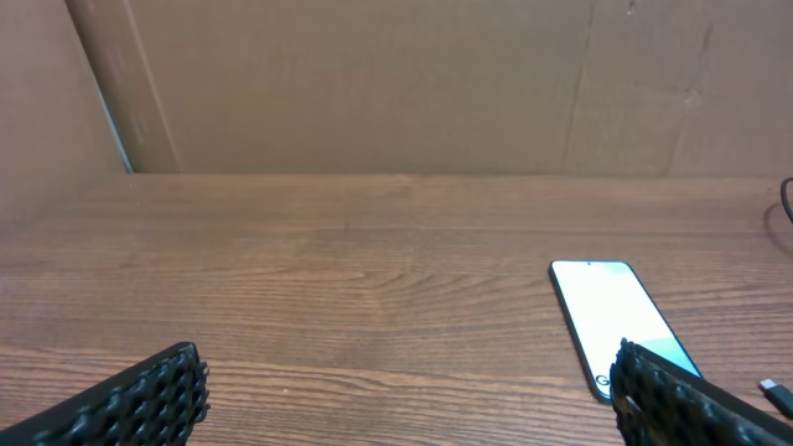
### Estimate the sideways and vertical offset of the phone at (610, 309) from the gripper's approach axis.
right: 17.7 cm; down: 13.8 cm

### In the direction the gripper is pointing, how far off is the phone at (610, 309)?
19.7 cm

